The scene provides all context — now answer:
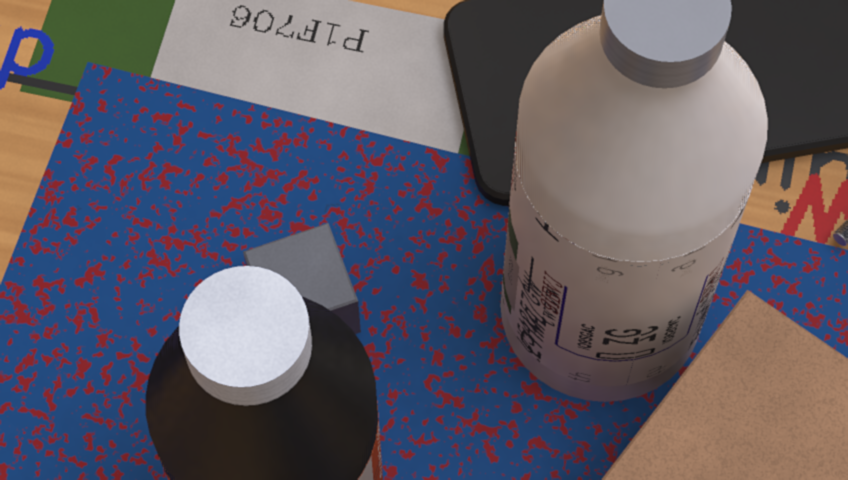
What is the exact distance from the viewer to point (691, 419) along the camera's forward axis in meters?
0.551

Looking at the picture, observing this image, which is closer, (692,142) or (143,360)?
(692,142)

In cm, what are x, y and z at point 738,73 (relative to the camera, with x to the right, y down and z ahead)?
(8.0, -4.2, 49.8)

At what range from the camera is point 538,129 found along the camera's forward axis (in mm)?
504

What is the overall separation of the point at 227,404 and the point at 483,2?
0.248m

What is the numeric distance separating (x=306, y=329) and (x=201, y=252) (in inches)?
7.73

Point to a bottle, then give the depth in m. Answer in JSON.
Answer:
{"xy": [627, 194], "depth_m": 0.494}

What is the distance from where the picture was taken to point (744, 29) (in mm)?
667

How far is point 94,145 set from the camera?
659 millimetres

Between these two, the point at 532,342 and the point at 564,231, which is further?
the point at 532,342

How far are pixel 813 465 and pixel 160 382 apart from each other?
0.185 meters

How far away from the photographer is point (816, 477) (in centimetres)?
54.4

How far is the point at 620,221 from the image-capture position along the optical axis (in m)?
0.499

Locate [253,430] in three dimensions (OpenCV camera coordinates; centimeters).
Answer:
(-4.1, 4.6, 47.0)

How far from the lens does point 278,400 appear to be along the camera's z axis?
466 millimetres

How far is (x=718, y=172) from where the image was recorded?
0.495 m

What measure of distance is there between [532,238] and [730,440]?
0.080 metres

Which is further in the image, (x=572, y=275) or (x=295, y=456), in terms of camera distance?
(x=572, y=275)
